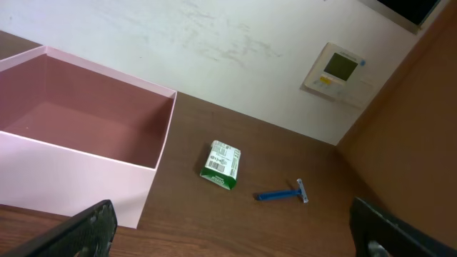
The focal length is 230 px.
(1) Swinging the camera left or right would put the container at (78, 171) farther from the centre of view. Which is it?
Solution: right
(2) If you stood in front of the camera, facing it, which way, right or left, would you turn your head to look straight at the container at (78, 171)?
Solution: right
